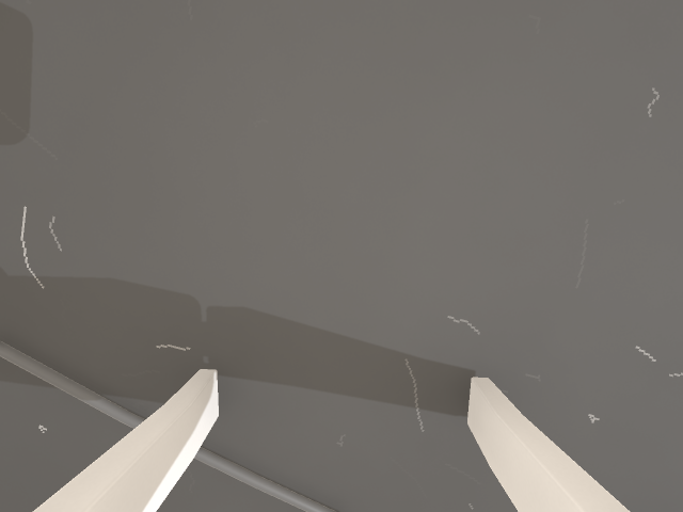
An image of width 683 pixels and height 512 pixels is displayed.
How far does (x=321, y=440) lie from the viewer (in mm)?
140

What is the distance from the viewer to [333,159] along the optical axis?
121mm

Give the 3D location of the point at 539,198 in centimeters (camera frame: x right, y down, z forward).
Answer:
(6.8, -2.0, 12.3)

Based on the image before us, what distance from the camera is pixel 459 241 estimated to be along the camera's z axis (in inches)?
4.95

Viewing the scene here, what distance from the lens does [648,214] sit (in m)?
0.123

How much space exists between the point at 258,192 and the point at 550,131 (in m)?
0.100

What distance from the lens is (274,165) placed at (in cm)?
12.2

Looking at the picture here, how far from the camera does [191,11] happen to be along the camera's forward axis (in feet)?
0.373

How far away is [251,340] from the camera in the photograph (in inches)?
5.25

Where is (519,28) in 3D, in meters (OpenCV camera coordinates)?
(0.056, -0.072, 0.114)

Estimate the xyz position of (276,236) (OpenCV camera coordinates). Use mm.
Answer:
(-23, -7, 126)

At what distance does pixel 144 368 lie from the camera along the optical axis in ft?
0.446

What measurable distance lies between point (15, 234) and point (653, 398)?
9.51 inches

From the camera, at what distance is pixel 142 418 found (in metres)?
0.138
